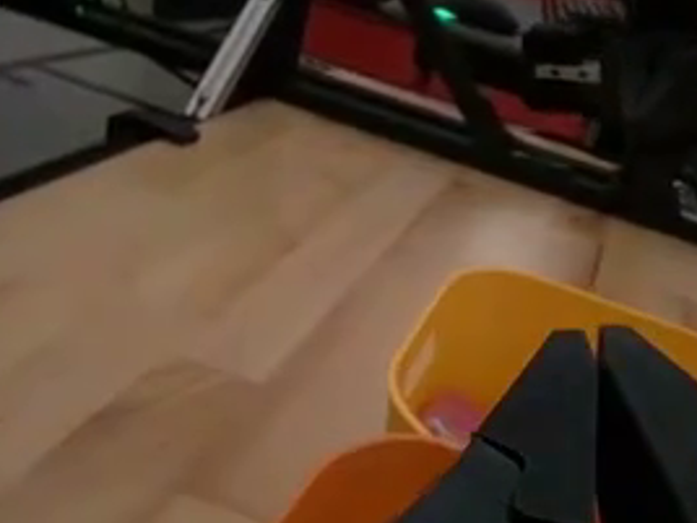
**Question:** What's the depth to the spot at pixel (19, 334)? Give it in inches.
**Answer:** Depth: 16 inches.

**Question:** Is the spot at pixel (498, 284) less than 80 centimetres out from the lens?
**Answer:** Yes.

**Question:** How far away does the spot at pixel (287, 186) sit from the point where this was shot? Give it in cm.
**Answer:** Looks like 62 centimetres.

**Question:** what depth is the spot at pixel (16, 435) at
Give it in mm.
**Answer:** Looks like 342 millimetres.

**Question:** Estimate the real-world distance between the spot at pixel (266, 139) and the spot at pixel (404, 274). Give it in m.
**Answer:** About 0.22 metres, straight-line.

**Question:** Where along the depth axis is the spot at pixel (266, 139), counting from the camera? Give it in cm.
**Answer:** Roughly 70 centimetres from the viewpoint.

